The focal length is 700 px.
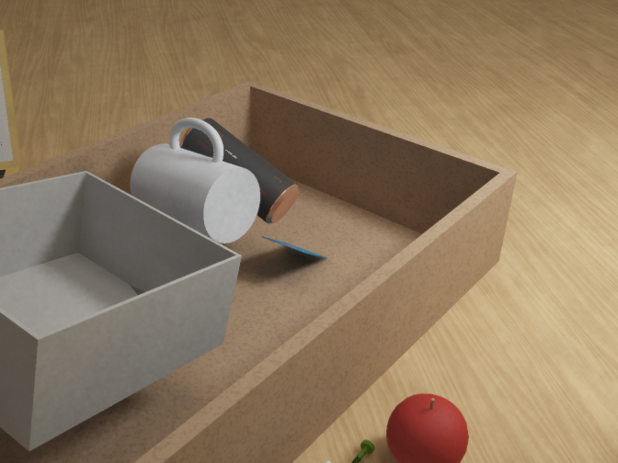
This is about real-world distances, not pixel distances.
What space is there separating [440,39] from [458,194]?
81.4 cm

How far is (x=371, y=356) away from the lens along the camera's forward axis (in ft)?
2.078

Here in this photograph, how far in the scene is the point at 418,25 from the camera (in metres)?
1.612

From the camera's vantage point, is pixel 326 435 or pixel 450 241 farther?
pixel 450 241

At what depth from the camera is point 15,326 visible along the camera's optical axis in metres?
0.433

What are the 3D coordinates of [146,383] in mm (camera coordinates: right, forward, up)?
(-124, 540, -116)

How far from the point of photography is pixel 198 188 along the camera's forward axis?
0.679 m

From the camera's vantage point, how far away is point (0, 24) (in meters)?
1.545

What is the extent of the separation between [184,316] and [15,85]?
2.911ft

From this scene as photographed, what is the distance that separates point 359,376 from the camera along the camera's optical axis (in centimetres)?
62.8

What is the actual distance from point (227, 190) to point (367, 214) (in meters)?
0.269

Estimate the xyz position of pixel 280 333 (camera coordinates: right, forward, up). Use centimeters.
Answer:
(-2.8, 71.3, -10.4)

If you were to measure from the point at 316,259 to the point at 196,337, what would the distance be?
0.275m

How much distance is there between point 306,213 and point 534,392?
375mm

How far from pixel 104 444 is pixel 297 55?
0.996 m

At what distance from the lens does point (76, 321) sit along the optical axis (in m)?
0.447

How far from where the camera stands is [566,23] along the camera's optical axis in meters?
1.652

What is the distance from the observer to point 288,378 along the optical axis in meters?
0.525

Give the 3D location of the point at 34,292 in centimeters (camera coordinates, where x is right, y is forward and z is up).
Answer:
(-23.8, 61.5, -5.3)
